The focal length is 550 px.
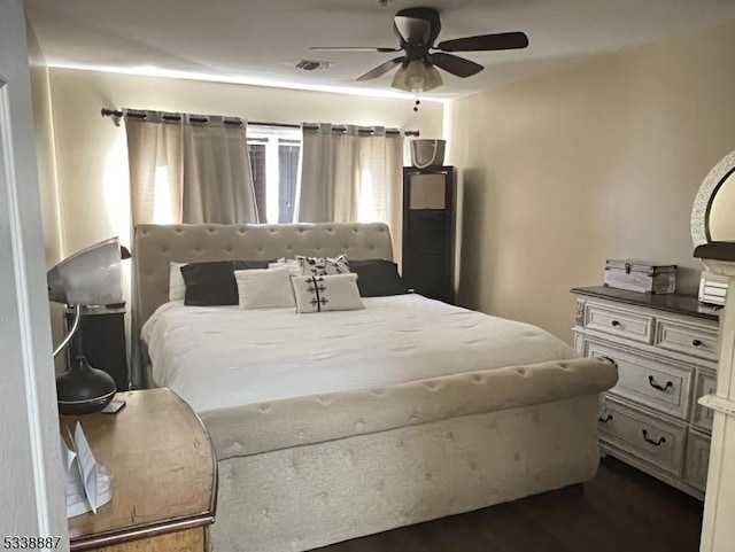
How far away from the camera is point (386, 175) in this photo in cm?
500

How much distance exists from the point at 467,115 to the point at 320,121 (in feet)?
4.37

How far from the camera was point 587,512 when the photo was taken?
2561 mm

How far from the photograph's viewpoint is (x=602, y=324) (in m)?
3.14

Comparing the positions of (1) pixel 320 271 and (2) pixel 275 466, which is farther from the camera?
(1) pixel 320 271

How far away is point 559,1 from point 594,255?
1.74 meters

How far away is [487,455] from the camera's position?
2461 millimetres

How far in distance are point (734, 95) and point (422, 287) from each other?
8.75 feet

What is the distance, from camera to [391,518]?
2.32 m

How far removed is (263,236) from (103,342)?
4.69 feet

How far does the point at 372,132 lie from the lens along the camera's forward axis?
4887 millimetres

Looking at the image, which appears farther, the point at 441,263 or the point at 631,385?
the point at 441,263

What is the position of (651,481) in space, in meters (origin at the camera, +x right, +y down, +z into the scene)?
(1.49, 1.08, 2.86)

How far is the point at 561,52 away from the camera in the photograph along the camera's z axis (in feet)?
11.3

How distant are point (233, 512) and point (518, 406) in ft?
4.26

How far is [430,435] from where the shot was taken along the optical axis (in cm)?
236

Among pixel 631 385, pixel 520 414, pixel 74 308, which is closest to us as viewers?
pixel 74 308

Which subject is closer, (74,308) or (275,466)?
(74,308)

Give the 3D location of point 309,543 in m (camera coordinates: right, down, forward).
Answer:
(-0.23, 1.08, 2.21)

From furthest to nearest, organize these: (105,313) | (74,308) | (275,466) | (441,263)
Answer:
(441,263) > (105,313) > (275,466) > (74,308)

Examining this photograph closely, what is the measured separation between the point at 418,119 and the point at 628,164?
7.41ft

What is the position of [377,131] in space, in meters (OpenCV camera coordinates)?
(0.09, -1.30, 4.90)

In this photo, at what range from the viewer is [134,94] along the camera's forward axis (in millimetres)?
4164
